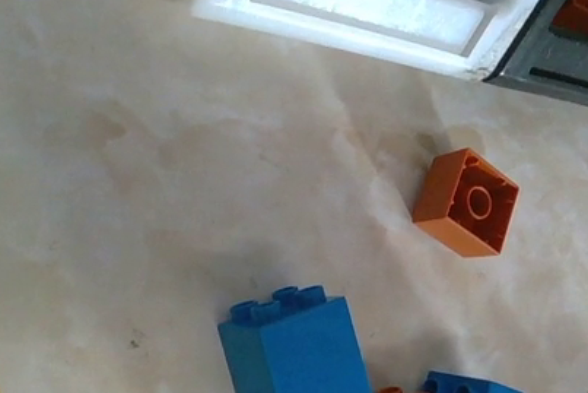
To reach the orange-brown lego at (x=466, y=200), which way would the blue brick at (x=298, y=371) need to slide across the image, right or left?
=> right
Estimate the width of the orange-brown lego at (x=466, y=200): is it above 2.1 in?
=> no
can you tell me if the blue brick at (x=298, y=371) is down or up from the orange-brown lego at (x=466, y=200) in the picture?
=> down
